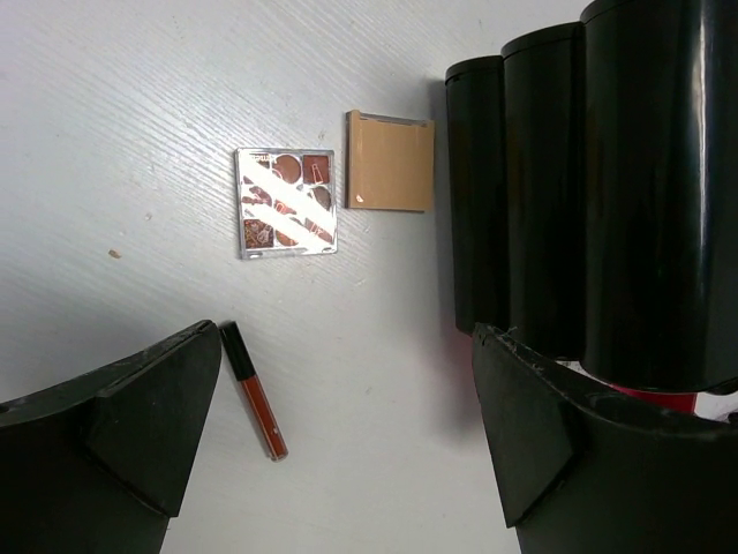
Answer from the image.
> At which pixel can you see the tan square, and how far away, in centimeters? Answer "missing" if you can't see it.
(x=390, y=162), 33cm
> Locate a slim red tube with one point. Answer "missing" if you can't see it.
(x=254, y=391)
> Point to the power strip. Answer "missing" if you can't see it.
missing
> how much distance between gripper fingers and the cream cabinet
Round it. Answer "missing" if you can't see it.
missing
